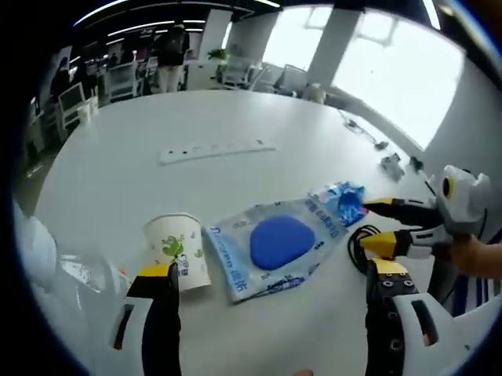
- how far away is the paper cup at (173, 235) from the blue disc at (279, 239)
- 0.145 metres
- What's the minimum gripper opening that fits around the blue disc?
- 0.073 metres
